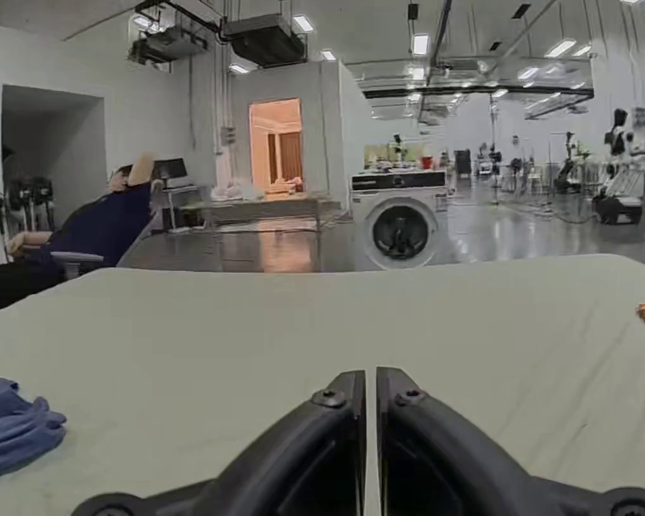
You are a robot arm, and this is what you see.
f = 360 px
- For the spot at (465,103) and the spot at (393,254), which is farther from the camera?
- Probably the spot at (465,103).
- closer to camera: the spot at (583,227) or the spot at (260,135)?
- The spot at (583,227) sits closer.
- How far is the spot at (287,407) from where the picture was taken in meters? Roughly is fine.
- Its depth is about 0.5m.
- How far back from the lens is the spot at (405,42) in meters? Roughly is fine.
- 8.0m or so.
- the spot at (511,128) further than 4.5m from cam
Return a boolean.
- True
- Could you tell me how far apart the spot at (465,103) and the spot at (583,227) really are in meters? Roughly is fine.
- About 5.0m.
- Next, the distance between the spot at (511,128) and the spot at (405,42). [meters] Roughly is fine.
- 3.5m
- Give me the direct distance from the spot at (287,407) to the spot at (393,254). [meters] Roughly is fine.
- Estimated: 1.9m.
